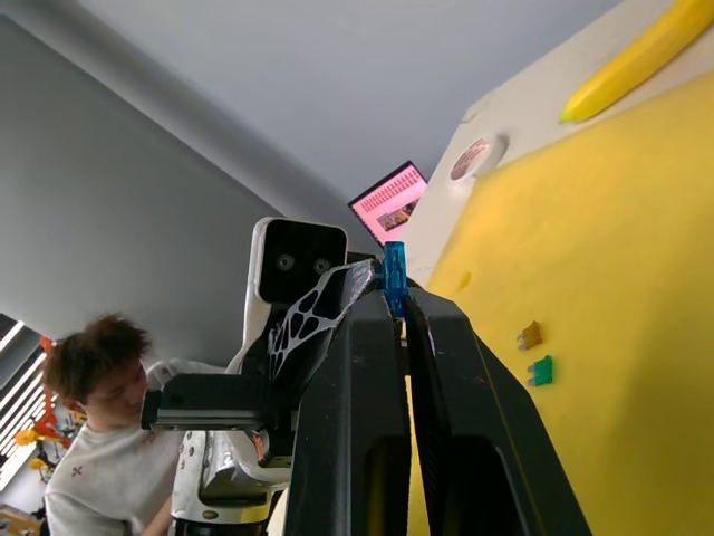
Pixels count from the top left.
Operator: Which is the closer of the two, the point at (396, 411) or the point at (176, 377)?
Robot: The point at (396, 411).
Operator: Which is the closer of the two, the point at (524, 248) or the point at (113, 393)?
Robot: The point at (524, 248).
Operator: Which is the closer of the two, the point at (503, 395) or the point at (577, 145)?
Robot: The point at (503, 395).
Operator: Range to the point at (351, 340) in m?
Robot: About 0.072 m.
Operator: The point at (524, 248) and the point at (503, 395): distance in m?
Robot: About 0.346 m.
